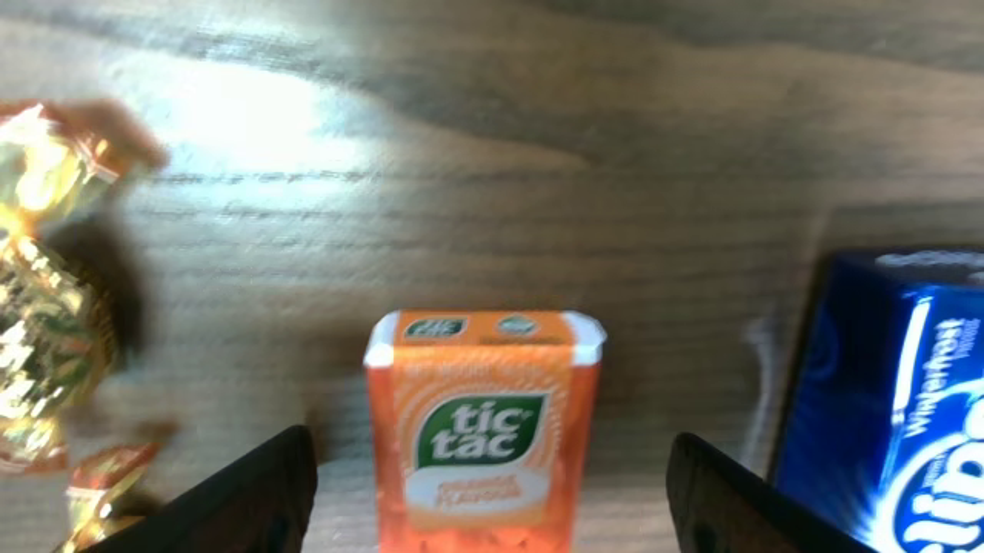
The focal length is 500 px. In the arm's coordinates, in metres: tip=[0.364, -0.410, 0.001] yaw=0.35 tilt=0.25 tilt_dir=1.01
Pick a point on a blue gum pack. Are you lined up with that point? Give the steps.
Blue gum pack: at (901, 401)
Going straight down, the gripper lands at: (482, 462)
Error right in the picture ≈ 0.068 m
Error up in the picture ≈ 0.019 m
Picture right, in the arm's axes = (cos(yaw), sin(yaw)) = (cos(0.35), sin(0.35)) = (0.939, 0.343)
Picture up, in the arm's axes = (-sin(yaw), cos(yaw)) = (-0.343, 0.939)
Move = error right × picture right + error up × picture up = 0.068 × (0.939, 0.343) + 0.019 × (-0.343, 0.939) = (0.057, 0.041) m
Goal = tip + move = (0.364, -0.410) + (0.057, 0.041) = (0.421, -0.369) m
Length of the move = √(0.057² + 0.041²) = 0.070 m
Lined up (within 0.02 m)? 0.070 ≥ 0.02, so no
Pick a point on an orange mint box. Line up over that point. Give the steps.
Orange mint box: at (485, 430)
Going straight down, the gripper lands at: (482, 462)
Error right in the picture ≈ 0.000 m
Error up in the picture ≈ 0.014 m
Picture right, in the arm's axes = (cos(yaw), sin(yaw)) = (cos(0.35), sin(0.35)) = (0.939, 0.343)
Picture up, in the arm's axes = (-sin(yaw), cos(yaw)) = (-0.343, 0.939)
Move = error right × picture right + error up × picture up = 0.000 × (0.939, 0.343) + 0.014 × (-0.343, 0.939) = (-0.005, 0.013) m
Goal = tip + move = (0.364, -0.410) + (-0.005, 0.013) = (0.359, -0.397) m
Length of the move = √((-0.005)² + 0.013²) = 0.014 m
Lined up already (within 0.02 m)? 0.014 < 0.02, so yes
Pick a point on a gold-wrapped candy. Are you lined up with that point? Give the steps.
Gold-wrapped candy: at (45, 338)
Going straight down, the gripper lands at: (482, 462)
Error right in the picture ≈ -0.070 m
Error up in the picture ≈ 0.031 m
Picture right, in the arm's axes = (cos(yaw), sin(yaw)) = (cos(0.35), sin(0.35)) = (0.939, 0.343)
Picture up, in the arm's axes = (-sin(yaw), cos(yaw)) = (-0.343, 0.939)
Move = error right × picture right + error up × picture up = -0.070 × (0.939, 0.343) + 0.031 × (-0.343, 0.939) = (-0.076, 0.005) m
Goal = tip + move = (0.364, -0.410) + (-0.076, 0.005) = (0.288, -0.405) m
Length of the move = √((-0.076)² + 0.005²) = 0.076 m
Lined up (within 0.02 m)? 0.076 ≥ 0.02, so no
